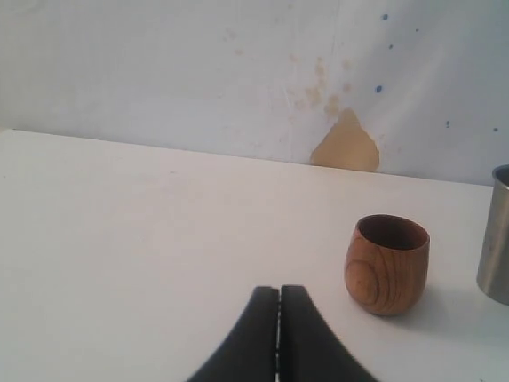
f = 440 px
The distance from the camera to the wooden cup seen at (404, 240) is 42.4 centimeters.
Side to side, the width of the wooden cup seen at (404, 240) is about 7.1 centimeters.
